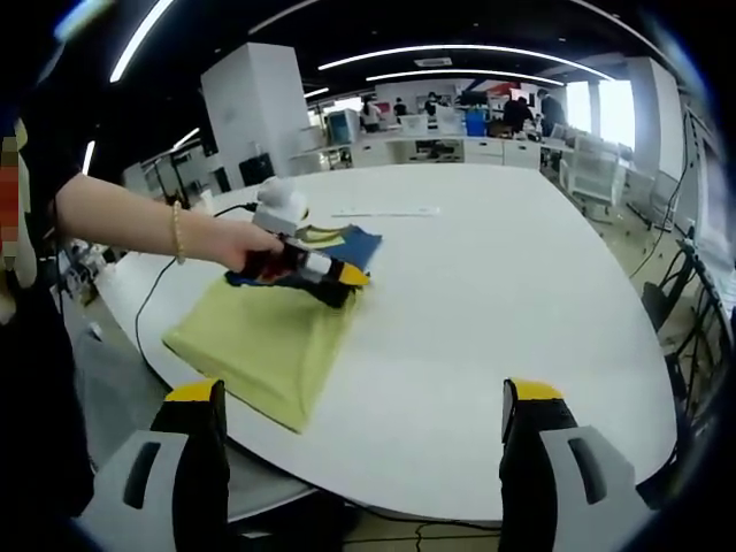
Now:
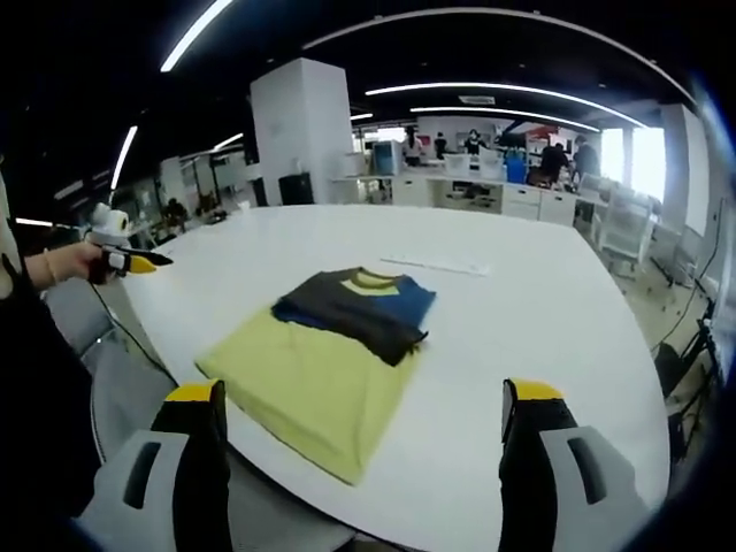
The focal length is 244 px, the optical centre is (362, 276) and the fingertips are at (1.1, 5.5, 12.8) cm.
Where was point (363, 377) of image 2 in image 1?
[307, 324]
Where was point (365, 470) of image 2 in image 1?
[309, 415]
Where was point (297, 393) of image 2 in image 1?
[246, 348]
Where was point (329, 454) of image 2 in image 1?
[274, 402]
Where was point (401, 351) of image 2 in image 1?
[345, 293]
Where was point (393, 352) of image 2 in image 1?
[337, 296]
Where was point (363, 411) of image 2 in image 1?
[307, 355]
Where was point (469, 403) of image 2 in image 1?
[419, 339]
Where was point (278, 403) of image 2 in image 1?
[230, 359]
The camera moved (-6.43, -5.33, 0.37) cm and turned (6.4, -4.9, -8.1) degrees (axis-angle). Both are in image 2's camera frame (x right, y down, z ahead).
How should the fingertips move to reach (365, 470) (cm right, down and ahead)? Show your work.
Same point in image 1: (309, 415)
Lens distortion: too large to triangulate
Depth by eye ~ 21.5 cm
Right of the camera ~ 0.3 cm
Down from the camera ~ 22.3 cm
Offset = (right, down, depth) - fingertips = (0.3, 22.3, 21.5) - (1.1, 5.5, 12.8) = (-0.8, 16.8, 8.7) cm
Between the fingers? no
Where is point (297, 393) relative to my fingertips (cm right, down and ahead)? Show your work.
Same point in image 1: (246, 348)
Lens distortion: too large to triangulate
Depth by eye ~ 32.0 cm
Right of the camera ~ -9.6 cm
Down from the camera ~ 17.3 cm
Offset = (right, down, depth) - fingertips = (-9.6, 17.3, 32.0) - (1.1, 5.5, 12.8) = (-10.7, 11.8, 19.2) cm
Between the fingers? no
